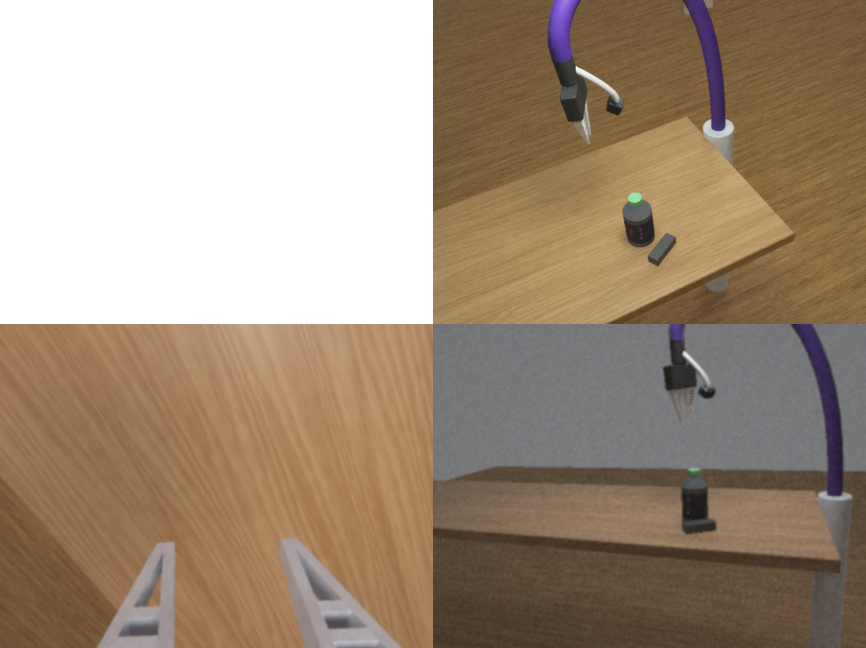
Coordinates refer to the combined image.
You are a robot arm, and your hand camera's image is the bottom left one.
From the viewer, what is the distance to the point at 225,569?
0.423 metres

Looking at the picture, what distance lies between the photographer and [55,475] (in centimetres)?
35.4

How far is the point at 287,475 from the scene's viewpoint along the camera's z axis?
36.3 cm

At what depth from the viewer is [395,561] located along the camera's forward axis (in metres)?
0.423

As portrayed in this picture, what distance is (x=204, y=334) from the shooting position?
295 millimetres

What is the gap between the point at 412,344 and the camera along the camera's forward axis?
306 millimetres

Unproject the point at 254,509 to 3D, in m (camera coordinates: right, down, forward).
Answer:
(0.038, 0.024, 0.382)

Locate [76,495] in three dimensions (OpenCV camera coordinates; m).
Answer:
(-0.140, 0.010, 0.367)

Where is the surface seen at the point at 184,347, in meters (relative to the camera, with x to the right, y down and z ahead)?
(-0.026, -0.111, 0.300)

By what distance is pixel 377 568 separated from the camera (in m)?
0.427

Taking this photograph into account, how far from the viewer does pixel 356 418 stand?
1.101 ft

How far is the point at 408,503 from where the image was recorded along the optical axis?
0.384 meters
